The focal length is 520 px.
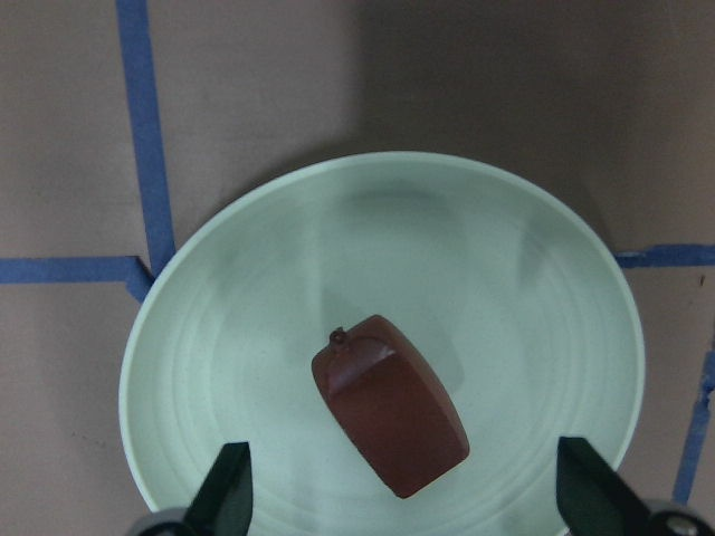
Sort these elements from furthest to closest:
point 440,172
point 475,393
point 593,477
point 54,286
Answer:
point 475,393, point 54,286, point 440,172, point 593,477

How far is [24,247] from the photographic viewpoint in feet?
0.62

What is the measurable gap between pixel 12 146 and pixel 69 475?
0.14 metres

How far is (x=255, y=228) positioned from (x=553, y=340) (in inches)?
5.00

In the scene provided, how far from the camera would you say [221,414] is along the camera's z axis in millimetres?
211

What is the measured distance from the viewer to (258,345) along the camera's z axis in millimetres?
205

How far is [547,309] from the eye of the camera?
20.8cm

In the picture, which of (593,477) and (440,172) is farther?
(440,172)

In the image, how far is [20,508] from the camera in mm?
224

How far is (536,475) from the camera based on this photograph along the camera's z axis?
0.23 meters

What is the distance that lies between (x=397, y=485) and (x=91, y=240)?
142mm

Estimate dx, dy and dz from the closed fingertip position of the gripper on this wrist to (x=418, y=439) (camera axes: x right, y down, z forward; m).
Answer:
(0.007, 0.000, 0.016)

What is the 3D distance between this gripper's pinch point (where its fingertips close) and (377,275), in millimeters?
70

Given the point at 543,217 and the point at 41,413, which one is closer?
the point at 543,217

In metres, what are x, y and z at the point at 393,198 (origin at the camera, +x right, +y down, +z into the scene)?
(0.012, -0.026, 0.188)

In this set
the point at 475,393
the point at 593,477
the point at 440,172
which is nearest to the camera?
the point at 593,477

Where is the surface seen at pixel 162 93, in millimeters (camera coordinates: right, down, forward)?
(-69, -61, 180)

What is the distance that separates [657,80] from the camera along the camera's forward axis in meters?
0.20

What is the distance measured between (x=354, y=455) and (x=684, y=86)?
0.654ft

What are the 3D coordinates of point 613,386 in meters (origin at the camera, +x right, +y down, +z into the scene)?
(0.102, 0.047, 0.209)

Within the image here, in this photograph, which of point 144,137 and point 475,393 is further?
point 475,393

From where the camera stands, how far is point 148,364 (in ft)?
0.61

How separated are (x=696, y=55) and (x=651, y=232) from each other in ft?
0.23

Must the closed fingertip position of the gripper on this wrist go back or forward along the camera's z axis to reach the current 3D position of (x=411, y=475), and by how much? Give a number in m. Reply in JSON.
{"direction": "forward", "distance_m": 0.019}

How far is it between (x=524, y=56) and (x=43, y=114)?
171 mm

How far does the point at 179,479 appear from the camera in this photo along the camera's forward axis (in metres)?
0.20

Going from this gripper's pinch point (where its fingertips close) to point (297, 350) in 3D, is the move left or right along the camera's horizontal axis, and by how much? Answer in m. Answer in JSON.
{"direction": "left", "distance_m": 0.038}
